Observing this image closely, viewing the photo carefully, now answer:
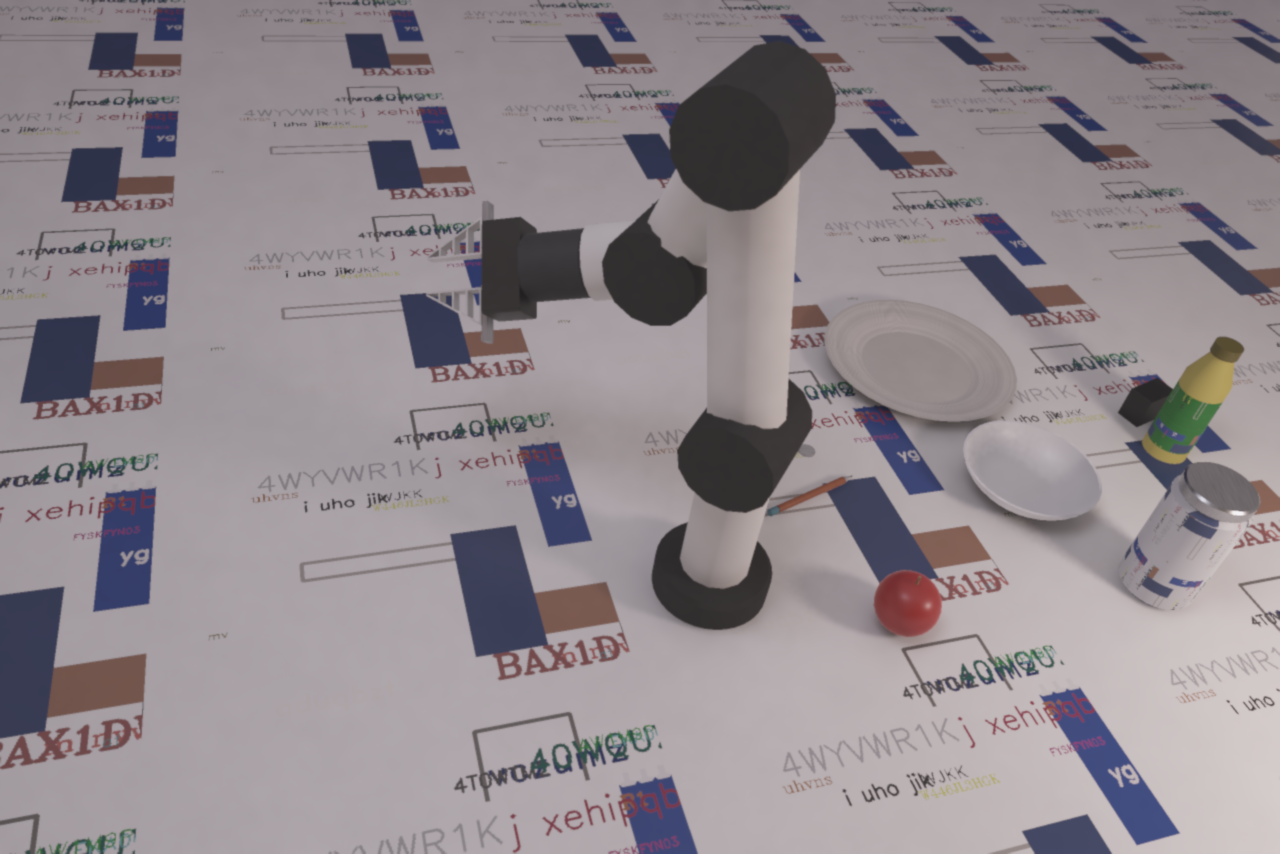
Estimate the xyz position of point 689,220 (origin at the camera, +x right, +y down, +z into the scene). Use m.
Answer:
(0.036, -0.151, 0.752)

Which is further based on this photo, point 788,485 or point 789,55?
point 788,485

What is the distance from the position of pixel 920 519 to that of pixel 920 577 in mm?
161

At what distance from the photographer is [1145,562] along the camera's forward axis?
1.005m

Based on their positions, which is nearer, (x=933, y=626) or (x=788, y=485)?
(x=933, y=626)

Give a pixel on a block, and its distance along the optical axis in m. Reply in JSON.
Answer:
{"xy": [1145, 402], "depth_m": 1.219}

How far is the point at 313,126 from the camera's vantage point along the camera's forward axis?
60.84 inches

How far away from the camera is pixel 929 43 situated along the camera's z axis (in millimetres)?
2113

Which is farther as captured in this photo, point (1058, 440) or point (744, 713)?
point (1058, 440)

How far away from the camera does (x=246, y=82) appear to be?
1.625 meters

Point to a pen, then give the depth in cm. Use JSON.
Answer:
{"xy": [807, 495], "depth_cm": 107.3}

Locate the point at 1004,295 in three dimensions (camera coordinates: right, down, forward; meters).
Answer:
(0.506, -0.183, 1.425)

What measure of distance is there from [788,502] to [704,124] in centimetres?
50.2

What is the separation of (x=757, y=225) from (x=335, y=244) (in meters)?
0.789

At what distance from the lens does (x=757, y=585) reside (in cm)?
93.9

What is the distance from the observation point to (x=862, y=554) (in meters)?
1.031

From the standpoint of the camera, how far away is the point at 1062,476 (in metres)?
1.141

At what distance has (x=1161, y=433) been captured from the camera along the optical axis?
1184 millimetres

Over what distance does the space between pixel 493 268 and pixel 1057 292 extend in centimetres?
91.6
